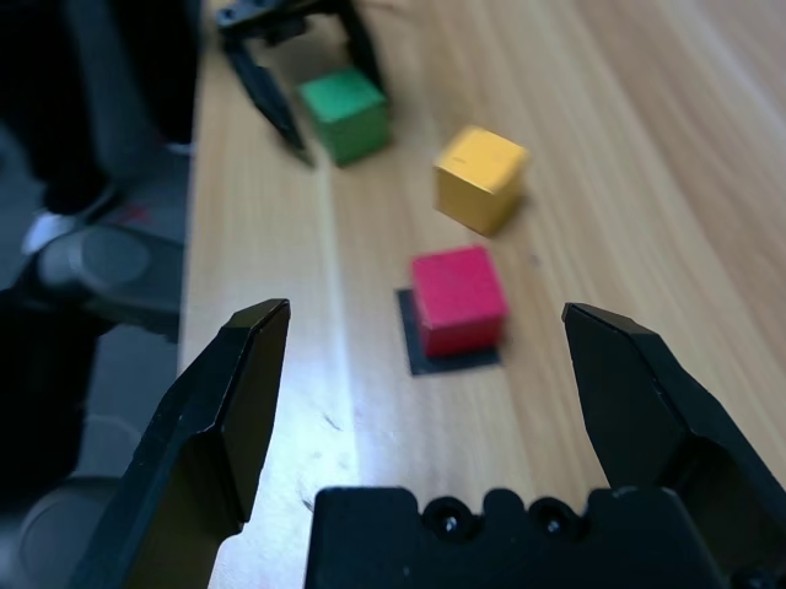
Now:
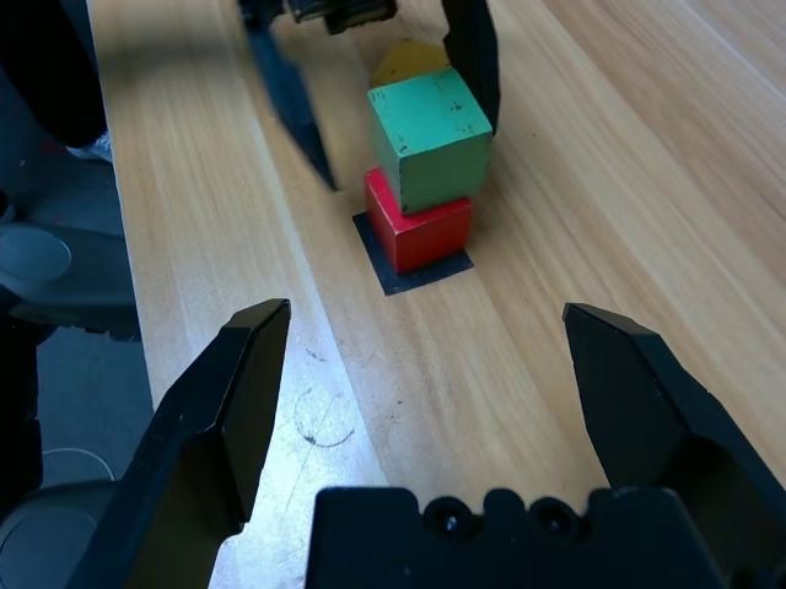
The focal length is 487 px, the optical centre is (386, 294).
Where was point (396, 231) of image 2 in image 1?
[431, 325]
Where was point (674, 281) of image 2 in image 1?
hidden
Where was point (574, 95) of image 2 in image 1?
[639, 203]
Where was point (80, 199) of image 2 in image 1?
[171, 191]
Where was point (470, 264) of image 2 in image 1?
[500, 365]
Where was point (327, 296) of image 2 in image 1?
[354, 365]
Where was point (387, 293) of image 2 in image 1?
[412, 374]
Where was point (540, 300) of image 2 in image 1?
[562, 409]
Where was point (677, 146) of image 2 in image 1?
[738, 277]
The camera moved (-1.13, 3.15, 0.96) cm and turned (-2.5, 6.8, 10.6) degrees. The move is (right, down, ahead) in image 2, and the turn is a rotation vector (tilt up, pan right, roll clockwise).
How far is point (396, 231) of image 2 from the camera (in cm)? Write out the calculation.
In image 1: (431, 325)
Lens distortion: small
Corrected for the turn = (431, 325) rotated by (2.5, -6.8, -10.6) degrees = (376, 300)
Disparity in y = 300 - 231 = 69 px
Pixels from centre = 300 - 294 = 6 px
Depth = (focal length * move down - pixels from centre * move ahead) / disparity = (487 * 3.15 - 6 * 0.96) / 69 = (1534.05 - 5.76) / 69 = 1528.29 / 69 = 22.1 cm
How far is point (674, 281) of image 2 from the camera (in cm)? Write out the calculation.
In image 1: hidden, so can't triangulate
Depth ≈ 24.4 cm
